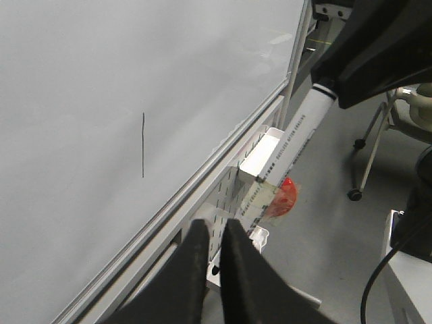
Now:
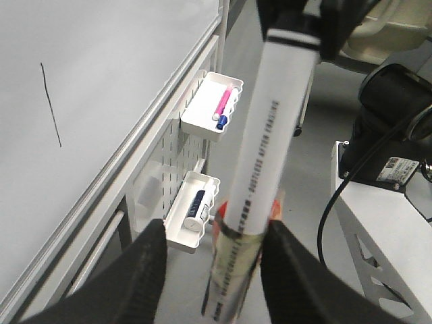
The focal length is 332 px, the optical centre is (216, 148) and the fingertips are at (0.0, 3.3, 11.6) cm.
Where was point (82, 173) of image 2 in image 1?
[152, 203]
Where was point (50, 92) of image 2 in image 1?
[145, 135]
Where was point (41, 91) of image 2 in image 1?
[139, 134]
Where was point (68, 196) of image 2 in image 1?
[138, 221]
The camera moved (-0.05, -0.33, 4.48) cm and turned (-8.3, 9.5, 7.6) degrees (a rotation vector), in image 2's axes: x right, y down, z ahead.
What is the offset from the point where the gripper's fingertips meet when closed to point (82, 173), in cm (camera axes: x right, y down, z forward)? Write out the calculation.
Same point in image 1: (152, 203)
Lens distortion: small
Corrected for the turn = (152, 203) rotated by (8.3, -9.5, -7.6) degrees = (99, 168)
Parallax in x = 99 - 82 = 17 px
Pixels from centre = 99 - 216 = -117 px
Depth = (focal length · move right - pixels from centre · move ahead) / parallax = (332 · (-0.05) - (-117) · 4.48) / 17 = (-16.6 - (-524.16)) / 17 = 507.56 / 17 = 29.9 cm
Right of the camera = (x - centre x) · depth / focal length = (82 - 216) · 29.9 / 332 = -12.1 cm
Down from the camera = (y - centre y) · depth / focal length = (173 - 148) · 29.9 / 332 = 2.3 cm
Offset = (right, down, depth) - fingertips = (-12.1, 2.3, 29.9) - (0.0, 3.3, 11.6) = (-12.1, -1.0, 18.3) cm
Would closing now pinch that exact spot? no
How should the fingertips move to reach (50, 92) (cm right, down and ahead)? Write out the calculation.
Same point in image 1: (145, 135)
Lens distortion: small, but the point shifts too little to triangulate reliably
Depth ≈ 23.5 cm
Right of the camera ≈ -11.6 cm
Down from the camera ≈ -3.9 cm
Offset = (right, down, depth) - fingertips = (-11.6, -3.9, 23.5) - (0.0, 3.3, 11.6) = (-11.6, -7.2, 11.9) cm
Would closing now pinch that exact spot? no
